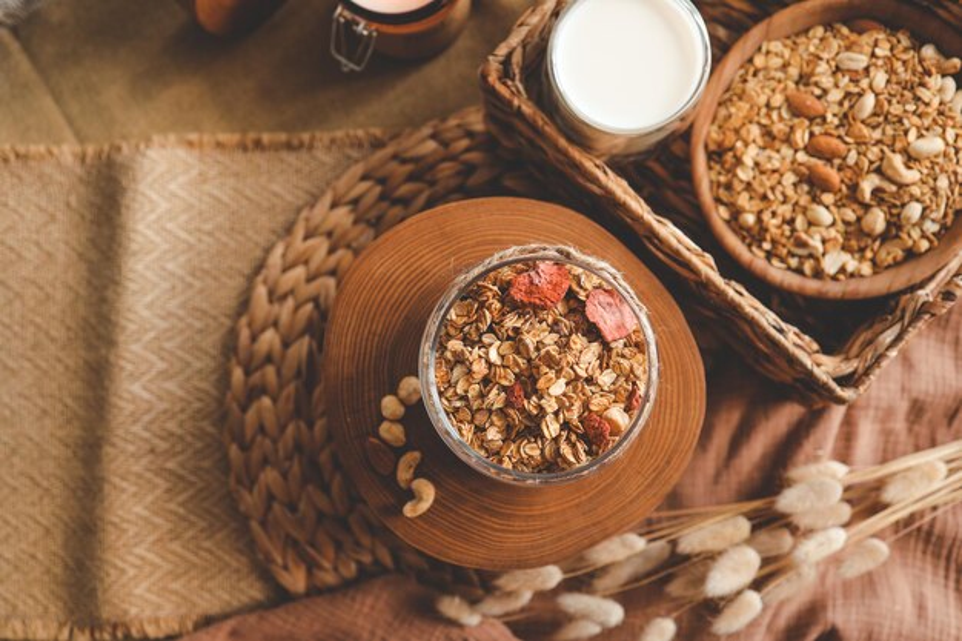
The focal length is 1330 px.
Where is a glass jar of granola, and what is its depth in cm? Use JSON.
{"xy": [540, 366], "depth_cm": 58.5}
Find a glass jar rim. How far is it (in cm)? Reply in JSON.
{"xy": [437, 331], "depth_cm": 59.0}
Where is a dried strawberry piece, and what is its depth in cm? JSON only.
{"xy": [541, 285], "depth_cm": 58.3}
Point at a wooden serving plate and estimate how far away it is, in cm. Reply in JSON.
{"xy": [461, 491], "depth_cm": 63.7}
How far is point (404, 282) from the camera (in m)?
0.65
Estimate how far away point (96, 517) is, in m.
0.77
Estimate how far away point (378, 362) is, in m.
0.64
